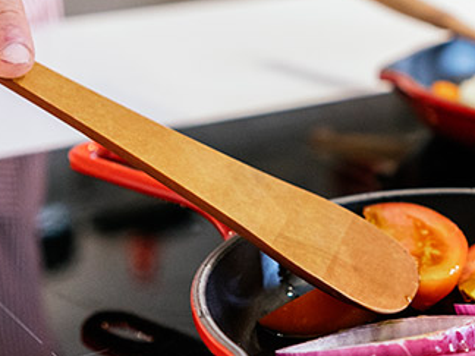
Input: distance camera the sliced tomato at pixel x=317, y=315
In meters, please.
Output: 0.836 m
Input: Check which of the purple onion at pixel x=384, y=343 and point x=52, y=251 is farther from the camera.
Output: Point x=52, y=251
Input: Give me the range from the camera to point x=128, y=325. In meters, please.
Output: 0.886 m
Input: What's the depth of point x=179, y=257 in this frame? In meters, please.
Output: 0.977 m
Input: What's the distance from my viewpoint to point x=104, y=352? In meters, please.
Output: 0.856 m
